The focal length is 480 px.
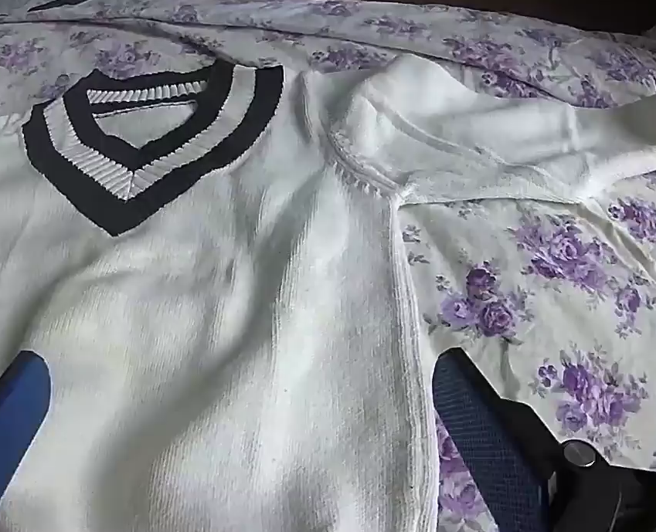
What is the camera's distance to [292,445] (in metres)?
0.19

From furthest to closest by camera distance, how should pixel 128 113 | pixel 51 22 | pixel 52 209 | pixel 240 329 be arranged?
1. pixel 51 22
2. pixel 128 113
3. pixel 52 209
4. pixel 240 329

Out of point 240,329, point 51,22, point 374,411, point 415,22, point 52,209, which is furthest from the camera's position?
point 51,22

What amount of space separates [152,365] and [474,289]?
0.17 metres

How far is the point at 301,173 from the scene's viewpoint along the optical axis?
305 mm

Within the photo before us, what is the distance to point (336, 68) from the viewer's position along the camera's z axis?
1.311 feet

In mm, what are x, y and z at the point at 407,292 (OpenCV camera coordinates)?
(41, 14, 245)

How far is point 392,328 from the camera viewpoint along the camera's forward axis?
0.23m

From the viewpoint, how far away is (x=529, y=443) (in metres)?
0.08

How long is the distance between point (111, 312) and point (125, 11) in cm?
41.8

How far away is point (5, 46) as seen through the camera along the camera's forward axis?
0.44 m

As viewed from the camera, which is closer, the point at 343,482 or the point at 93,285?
the point at 343,482

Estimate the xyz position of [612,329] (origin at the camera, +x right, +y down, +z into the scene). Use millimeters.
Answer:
(161, 38, 232)

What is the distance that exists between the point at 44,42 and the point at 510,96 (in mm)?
519

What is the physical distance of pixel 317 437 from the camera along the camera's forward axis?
190 millimetres

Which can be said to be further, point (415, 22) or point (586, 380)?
point (415, 22)

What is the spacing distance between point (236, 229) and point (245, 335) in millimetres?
75

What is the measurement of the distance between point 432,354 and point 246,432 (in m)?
0.09

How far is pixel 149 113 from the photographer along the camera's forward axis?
1.184ft

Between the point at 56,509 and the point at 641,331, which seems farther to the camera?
the point at 641,331

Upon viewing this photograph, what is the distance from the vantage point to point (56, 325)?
0.657ft

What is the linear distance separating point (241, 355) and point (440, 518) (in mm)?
114

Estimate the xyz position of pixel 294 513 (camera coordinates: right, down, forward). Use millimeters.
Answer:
(-9, 96, 166)
